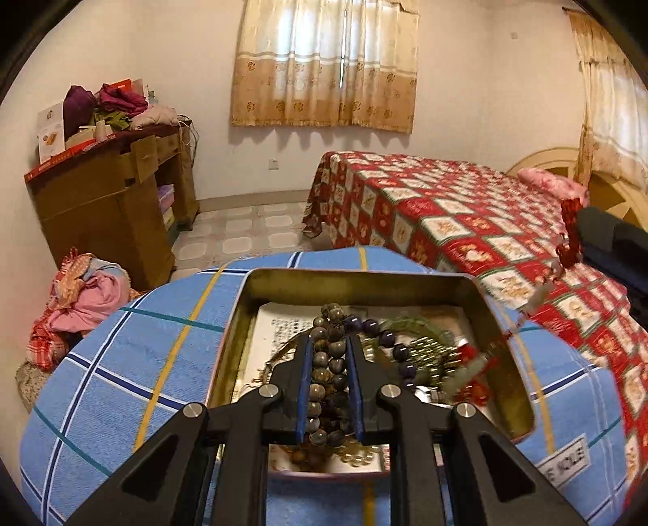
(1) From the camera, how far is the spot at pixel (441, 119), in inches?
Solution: 71.1
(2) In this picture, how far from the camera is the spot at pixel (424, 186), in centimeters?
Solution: 64.9
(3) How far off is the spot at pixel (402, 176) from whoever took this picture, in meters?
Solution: 0.728
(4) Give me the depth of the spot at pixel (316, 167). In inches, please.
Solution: 75.9
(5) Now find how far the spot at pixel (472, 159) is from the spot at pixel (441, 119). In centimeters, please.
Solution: 61.4
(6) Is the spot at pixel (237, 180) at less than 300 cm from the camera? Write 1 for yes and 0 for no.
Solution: 1
